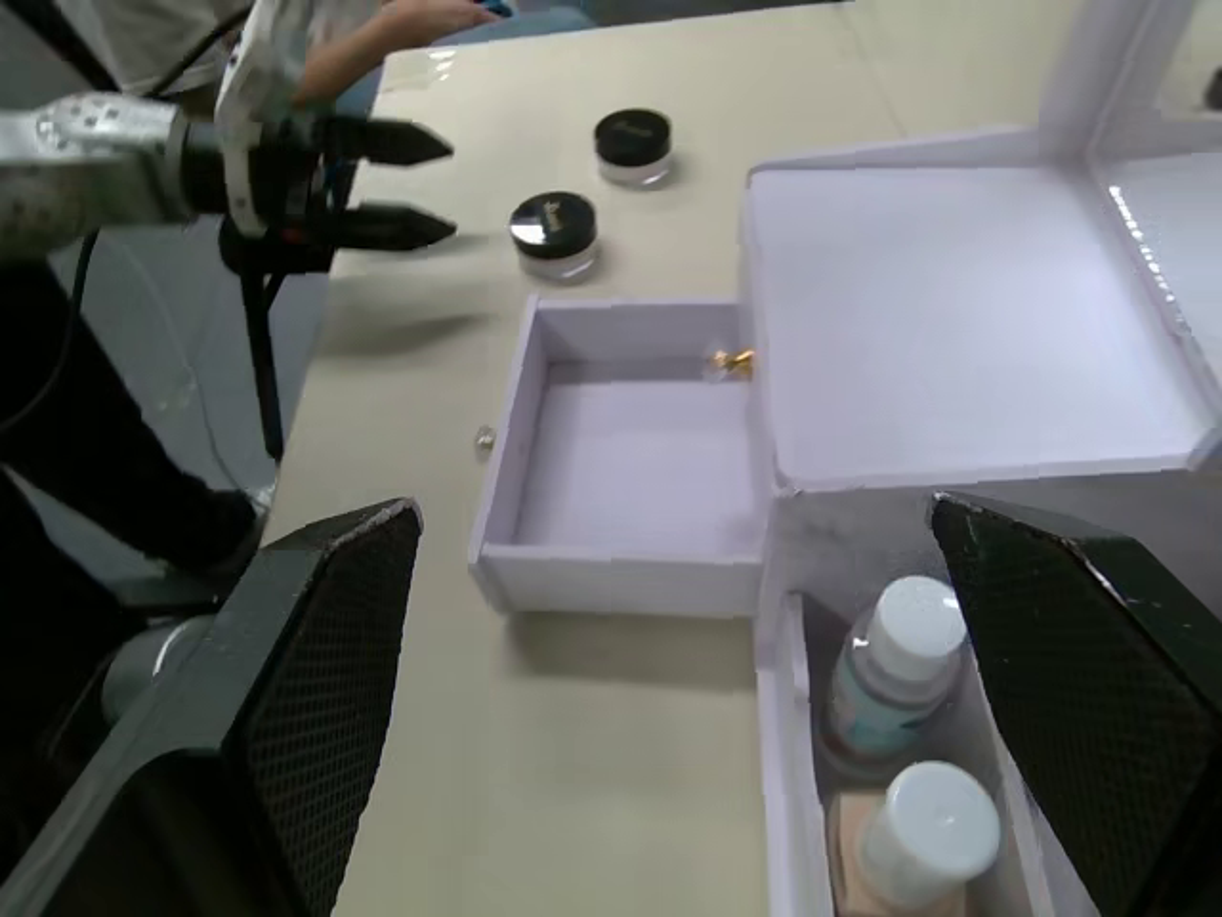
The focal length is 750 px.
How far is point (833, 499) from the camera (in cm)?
21.4
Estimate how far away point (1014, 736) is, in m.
0.084
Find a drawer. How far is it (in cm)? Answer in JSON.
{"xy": [625, 495], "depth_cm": 35.2}
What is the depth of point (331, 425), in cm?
41.0
